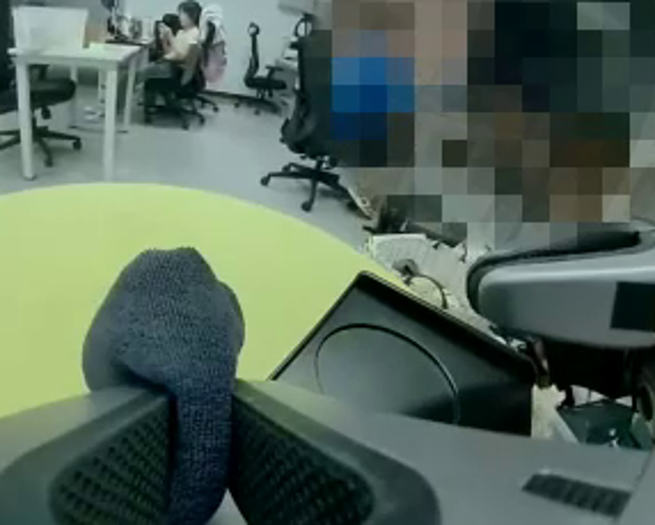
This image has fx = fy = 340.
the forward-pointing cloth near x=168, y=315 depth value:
8.6 centimetres
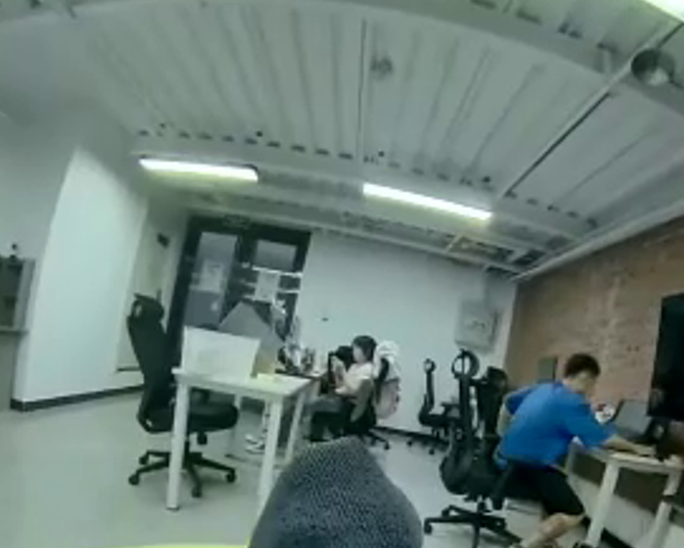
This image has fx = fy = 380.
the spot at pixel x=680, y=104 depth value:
183.8 centimetres
